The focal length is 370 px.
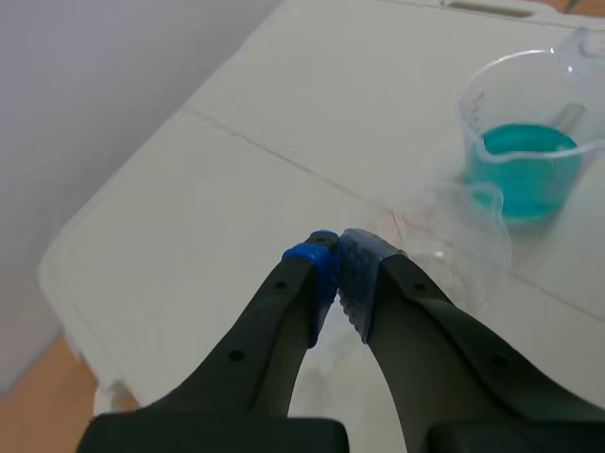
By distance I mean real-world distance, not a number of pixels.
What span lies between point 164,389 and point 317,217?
0.199 meters

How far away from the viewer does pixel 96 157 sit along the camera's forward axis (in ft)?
1.920

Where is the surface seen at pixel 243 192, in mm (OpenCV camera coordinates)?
(-66, -43, 392)

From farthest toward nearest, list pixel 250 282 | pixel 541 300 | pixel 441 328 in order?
pixel 250 282 → pixel 541 300 → pixel 441 328

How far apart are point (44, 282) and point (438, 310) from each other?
489 millimetres

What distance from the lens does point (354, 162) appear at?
14.37 inches

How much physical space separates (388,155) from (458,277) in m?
0.138

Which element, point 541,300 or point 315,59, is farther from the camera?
point 315,59

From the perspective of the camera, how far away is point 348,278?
0.122m

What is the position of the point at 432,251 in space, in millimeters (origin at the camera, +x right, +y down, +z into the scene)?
(101, 14, 296)

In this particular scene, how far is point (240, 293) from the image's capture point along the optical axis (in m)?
0.334

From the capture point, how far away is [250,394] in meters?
0.060

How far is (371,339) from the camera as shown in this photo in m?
0.111

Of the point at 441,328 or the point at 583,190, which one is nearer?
the point at 441,328

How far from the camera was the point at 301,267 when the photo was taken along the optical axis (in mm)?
103

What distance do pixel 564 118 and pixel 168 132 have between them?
1.414 feet

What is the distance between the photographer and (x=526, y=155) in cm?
22.5

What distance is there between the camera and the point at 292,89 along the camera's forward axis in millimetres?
446

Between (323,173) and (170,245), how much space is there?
0.176m

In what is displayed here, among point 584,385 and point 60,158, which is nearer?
point 584,385

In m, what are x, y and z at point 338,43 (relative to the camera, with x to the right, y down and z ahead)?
(0.041, -0.237, 0.460)

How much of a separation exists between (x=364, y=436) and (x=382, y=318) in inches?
7.32

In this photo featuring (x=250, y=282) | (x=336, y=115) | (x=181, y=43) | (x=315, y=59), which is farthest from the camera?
(x=181, y=43)
